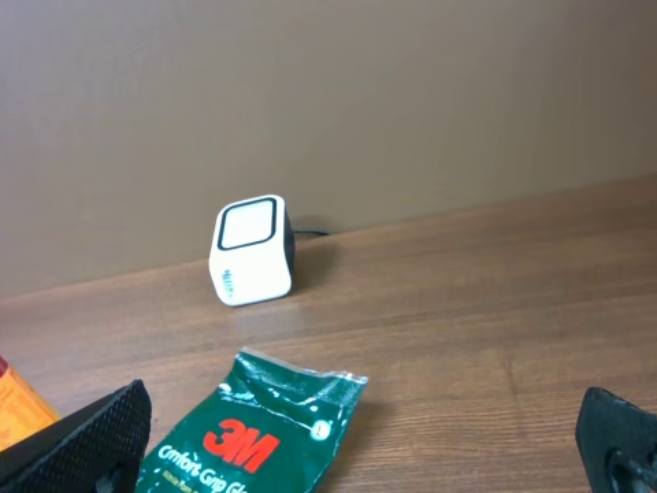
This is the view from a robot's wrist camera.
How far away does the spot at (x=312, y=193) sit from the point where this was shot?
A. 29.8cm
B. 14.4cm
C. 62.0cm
C. 62.0cm
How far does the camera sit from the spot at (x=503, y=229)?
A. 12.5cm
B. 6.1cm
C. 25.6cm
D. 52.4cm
D. 52.4cm
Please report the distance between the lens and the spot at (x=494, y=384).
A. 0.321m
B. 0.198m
A. 0.321m
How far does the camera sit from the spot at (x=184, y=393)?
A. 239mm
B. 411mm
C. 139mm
B. 411mm
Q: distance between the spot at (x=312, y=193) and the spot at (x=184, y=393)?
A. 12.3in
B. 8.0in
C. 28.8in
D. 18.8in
A. 12.3in
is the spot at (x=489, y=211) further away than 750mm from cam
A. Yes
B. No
B. No
